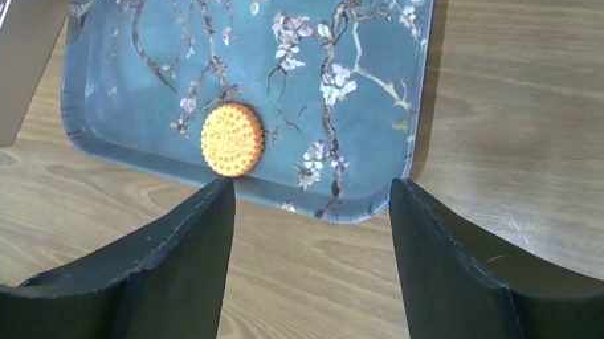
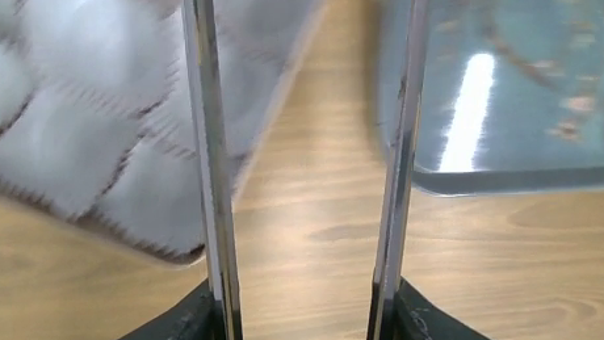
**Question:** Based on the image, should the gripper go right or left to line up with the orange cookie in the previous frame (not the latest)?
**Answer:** left

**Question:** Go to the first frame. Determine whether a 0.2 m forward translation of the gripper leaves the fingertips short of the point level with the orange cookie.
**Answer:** no

